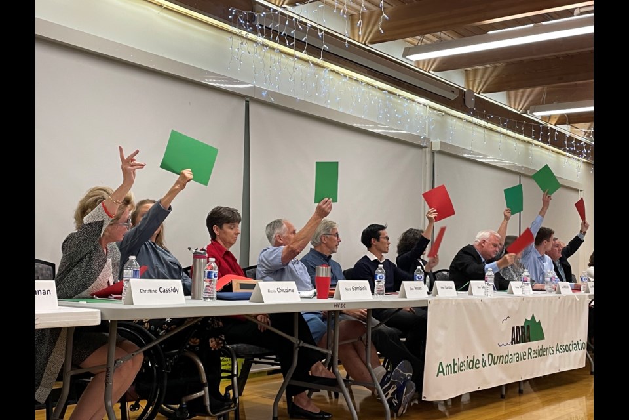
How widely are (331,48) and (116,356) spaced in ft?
12.0

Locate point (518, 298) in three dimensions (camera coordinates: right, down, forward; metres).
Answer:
(1.26, 0.54, 3.95)

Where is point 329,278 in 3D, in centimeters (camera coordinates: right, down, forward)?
(7, 31, 289)

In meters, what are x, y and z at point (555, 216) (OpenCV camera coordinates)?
(3.66, 0.10, 9.70)

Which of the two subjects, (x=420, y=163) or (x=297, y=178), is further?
(x=420, y=163)

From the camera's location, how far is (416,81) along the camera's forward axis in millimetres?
6336

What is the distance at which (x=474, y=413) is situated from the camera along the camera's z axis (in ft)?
11.6

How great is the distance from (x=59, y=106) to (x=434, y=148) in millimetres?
4418

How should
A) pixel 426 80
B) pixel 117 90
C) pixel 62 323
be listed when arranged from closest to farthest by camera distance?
pixel 62 323 < pixel 117 90 < pixel 426 80

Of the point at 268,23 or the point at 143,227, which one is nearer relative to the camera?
the point at 143,227

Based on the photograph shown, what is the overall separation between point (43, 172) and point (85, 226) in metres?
1.58

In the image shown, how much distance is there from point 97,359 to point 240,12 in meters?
3.10

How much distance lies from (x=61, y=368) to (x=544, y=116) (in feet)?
26.6

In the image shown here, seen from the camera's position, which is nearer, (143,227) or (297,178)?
(143,227)

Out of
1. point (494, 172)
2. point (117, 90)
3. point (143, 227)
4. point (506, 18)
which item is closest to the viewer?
point (143, 227)

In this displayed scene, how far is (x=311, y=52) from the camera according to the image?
17.1 feet

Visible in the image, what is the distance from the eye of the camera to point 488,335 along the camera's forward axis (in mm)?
3678

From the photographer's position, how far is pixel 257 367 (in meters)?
4.80

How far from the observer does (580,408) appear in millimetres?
3793

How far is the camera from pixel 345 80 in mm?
6070

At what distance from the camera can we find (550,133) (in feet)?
29.1

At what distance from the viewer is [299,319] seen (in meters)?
3.13

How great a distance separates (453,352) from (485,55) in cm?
361
